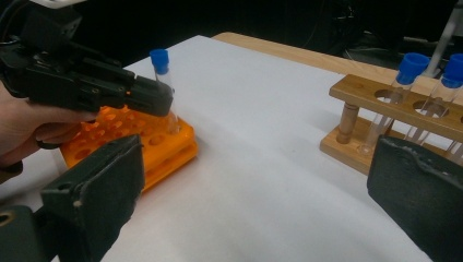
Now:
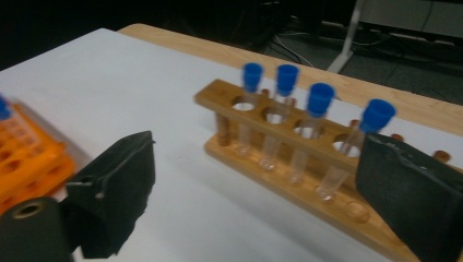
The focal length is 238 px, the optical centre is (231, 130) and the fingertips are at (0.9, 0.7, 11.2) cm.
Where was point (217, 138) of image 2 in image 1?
[336, 135]
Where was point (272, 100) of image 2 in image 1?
[423, 95]
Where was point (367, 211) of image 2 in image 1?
out of view
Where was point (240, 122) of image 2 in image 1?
[385, 116]
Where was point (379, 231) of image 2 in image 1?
out of view
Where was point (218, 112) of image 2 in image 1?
[355, 106]
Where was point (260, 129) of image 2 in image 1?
[416, 122]
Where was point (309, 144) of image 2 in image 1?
out of view
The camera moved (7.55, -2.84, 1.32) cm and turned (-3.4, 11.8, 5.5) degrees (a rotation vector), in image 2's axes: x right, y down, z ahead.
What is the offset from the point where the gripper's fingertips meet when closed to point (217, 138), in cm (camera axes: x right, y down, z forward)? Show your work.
Same point in image 1: (336, 135)
Lens distortion: small
Without the rotation = (336, 135) rotated by (3.4, -11.8, -5.5) degrees = (281, 114)
Parallax in x = 281 - 217 = 64 px
Pixels from centre = 281 - 231 = 50 px
Depth = (focal length * move right - pixels from centre * move ahead) / parallax = (238 * 7.55 - 50 * 1.32) / 64 = (1796.9 - 66) / 64 = 1730.9 / 64 = 27.0 cm
Right of the camera = (x - centre x) * depth / focal length = (217 - 231) * 27.0 / 238 = -1.6 cm
Down from the camera = (y - centre y) * depth / focal length = (138 - 130) * 27.0 / 238 = 0.9 cm
From the fingertips = (right, down, depth) - fingertips = (-1.6, 0.9, 27.0) - (0.9, 0.7, 11.2) = (-2.5, 0.2, 15.8) cm
Between the fingers? no
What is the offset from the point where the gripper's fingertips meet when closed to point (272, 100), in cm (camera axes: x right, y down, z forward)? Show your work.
Same point in image 1: (423, 95)
Lens distortion: small
Without the rotation = (423, 95) rotated by (3.4, -11.8, -5.5) degrees = (350, 72)
Parallax in x = 350 - 272 = 78 px
Pixels from centre = 350 - 231 = 119 px
Depth = (focal length * move right - pixels from centre * move ahead) / parallax = (238 * 7.55 - 119 * 1.32) / 78 = (1796.9 - 157.08) / 78 = 1639.82 / 78 = 21.0 cm
Right of the camera = (x - centre x) * depth / focal length = (272 - 231) * 21.0 / 238 = 3.6 cm
Down from the camera = (y - centre y) * depth / focal length = (100 - 130) * 21.0 / 238 = -2.6 cm
From the fingertips = (right, down, depth) - fingertips = (3.6, -2.6, 21.0) - (0.9, 0.7, 11.2) = (2.7, -3.3, 9.8) cm
Between the fingers? no
